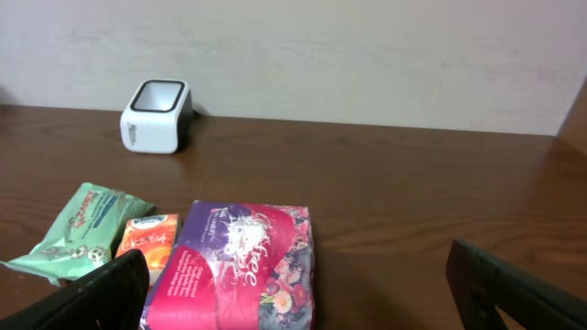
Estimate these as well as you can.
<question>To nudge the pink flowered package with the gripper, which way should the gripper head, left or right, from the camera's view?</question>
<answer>Left.</answer>
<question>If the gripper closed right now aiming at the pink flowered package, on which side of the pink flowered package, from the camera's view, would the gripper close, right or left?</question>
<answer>Right.</answer>
